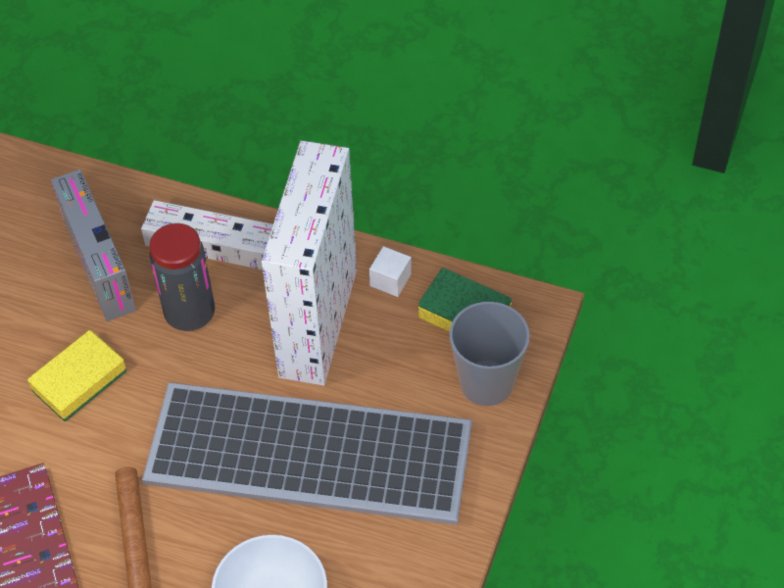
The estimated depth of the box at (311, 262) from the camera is 5.6 feet.
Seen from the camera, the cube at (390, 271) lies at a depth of 6.4 feet.
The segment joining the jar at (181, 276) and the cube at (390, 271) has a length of 0.8 feet.
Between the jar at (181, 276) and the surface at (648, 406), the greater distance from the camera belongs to the surface at (648, 406).
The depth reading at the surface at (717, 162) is 10.0 feet.
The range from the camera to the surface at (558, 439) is 9.0 feet.
